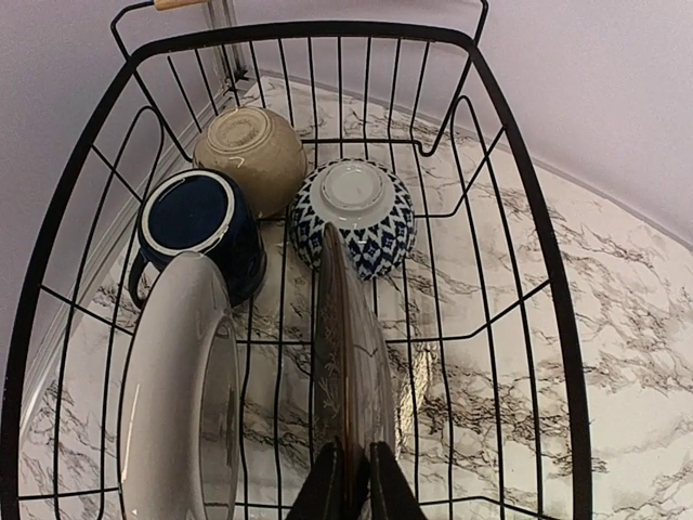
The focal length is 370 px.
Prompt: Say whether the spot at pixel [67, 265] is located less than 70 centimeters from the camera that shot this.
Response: Yep

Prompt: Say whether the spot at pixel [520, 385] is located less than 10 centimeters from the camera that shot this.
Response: Nope

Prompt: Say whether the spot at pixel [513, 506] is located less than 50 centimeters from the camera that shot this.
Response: Yep

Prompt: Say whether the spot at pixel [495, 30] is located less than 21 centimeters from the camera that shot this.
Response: Nope

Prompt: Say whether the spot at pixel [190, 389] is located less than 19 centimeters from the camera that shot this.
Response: Yep

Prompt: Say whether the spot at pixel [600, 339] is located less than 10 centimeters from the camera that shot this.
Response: Nope

